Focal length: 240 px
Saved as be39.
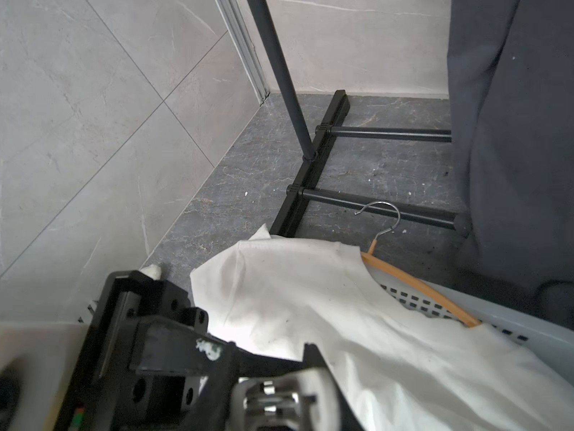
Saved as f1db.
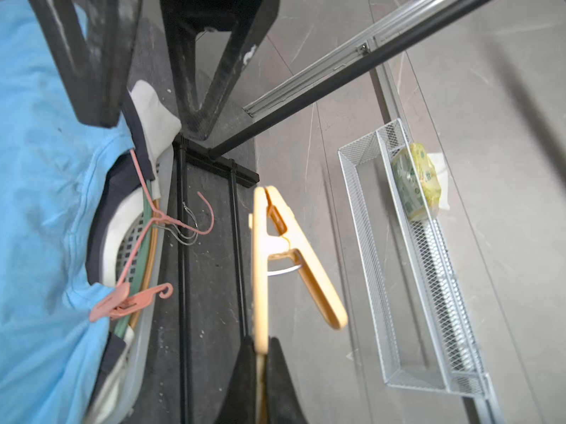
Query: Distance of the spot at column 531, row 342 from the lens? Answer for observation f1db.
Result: 41.1 cm.
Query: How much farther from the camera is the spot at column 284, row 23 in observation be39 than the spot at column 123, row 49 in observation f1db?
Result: 50.5 cm.
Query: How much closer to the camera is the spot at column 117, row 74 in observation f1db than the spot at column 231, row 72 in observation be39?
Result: 60.7 cm.
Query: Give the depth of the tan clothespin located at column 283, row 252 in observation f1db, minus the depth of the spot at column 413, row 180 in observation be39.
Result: -33.9 cm.
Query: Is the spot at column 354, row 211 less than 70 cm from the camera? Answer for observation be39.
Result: Yep.
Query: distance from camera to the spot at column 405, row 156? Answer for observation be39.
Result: 46.1 cm.
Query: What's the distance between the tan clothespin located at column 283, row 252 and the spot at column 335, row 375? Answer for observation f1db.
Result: 57.2 cm.
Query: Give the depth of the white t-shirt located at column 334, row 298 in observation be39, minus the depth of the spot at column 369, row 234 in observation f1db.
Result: -28.8 cm.
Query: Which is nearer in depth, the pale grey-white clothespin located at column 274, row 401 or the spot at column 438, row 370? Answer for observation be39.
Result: The pale grey-white clothespin located at column 274, row 401.
